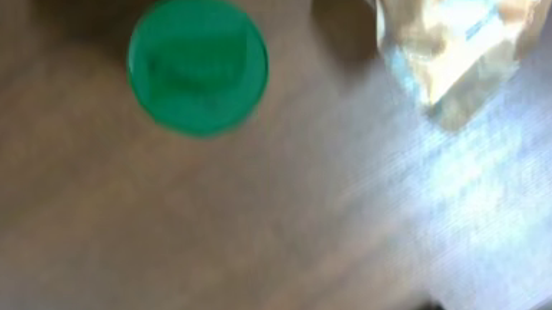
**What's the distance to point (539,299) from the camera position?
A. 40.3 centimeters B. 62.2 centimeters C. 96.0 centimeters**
A

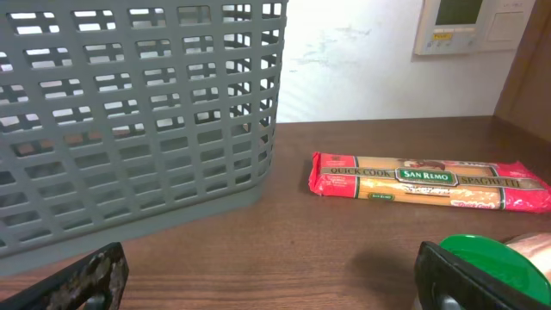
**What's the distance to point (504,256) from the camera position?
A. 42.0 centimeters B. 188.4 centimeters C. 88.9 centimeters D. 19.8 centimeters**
D

